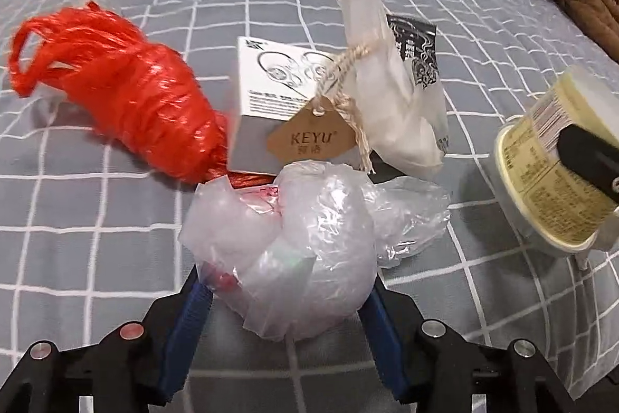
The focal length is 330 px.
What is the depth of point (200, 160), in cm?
15.7
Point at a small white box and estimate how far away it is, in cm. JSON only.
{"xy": [279, 103], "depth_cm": 14.2}
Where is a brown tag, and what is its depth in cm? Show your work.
Position in the image: (311, 142)
Edge pixels: (280, 163), (341, 117)
Apparent span = sqrt((341 - 280)**2 + (163 - 117)**2) = 76 px
Physical span ~ 3.6 cm
Distance = focal length * physical span / apparent span = 330 * 3.6 / 76 = 15.6 cm
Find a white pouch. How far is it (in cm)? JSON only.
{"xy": [395, 108], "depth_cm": 14.1}
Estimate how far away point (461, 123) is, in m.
0.212
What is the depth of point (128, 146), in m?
0.168
